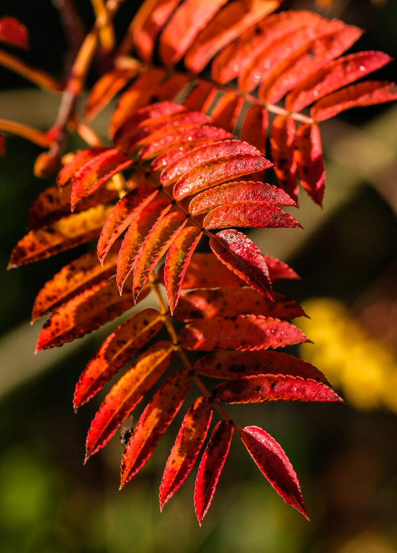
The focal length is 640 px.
(1) If you measured the orange leaflet located at (255, 365) with a tape, what would you get along its longest side?
Solution: Roughly 4.2 cm
